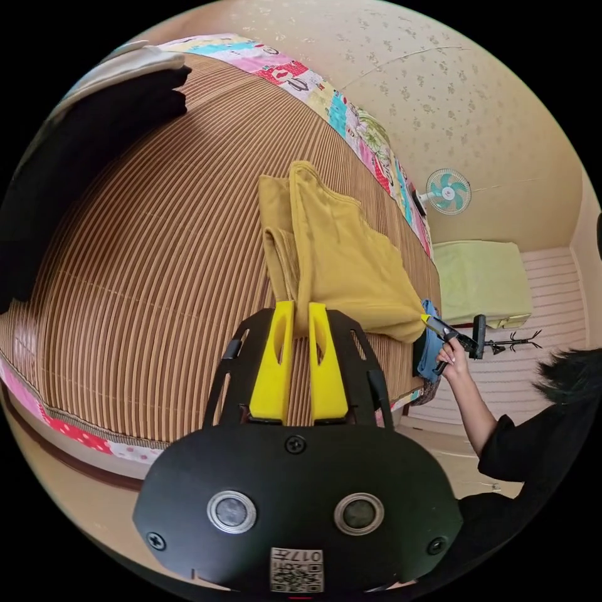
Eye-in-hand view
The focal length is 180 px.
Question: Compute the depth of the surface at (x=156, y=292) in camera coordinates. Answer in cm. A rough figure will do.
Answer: The camera is 18 cm from the surface at (x=156, y=292).

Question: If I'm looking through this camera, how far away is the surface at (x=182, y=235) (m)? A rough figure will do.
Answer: Around 0.20 m.

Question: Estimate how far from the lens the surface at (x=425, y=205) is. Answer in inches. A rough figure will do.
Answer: Looks like 50 in.

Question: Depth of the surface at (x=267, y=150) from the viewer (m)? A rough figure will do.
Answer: Close to 0.28 m.

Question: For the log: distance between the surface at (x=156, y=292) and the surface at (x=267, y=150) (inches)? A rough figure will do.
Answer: I get 14 in.

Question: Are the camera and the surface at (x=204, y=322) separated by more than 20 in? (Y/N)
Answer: N

